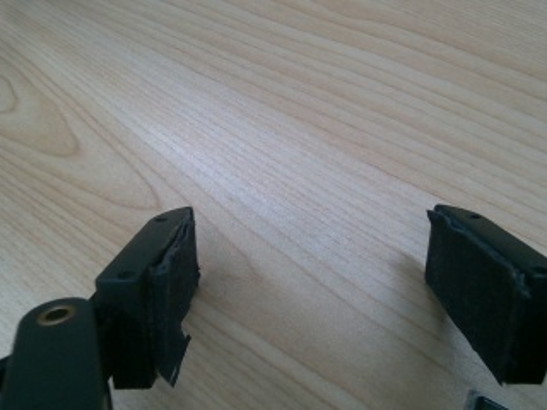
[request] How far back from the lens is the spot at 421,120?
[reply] 14.2 centimetres.
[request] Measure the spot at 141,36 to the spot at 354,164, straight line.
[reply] 11.2 centimetres.
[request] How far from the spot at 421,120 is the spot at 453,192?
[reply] 3.2 centimetres.
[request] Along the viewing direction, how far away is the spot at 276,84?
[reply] 15.2 centimetres.
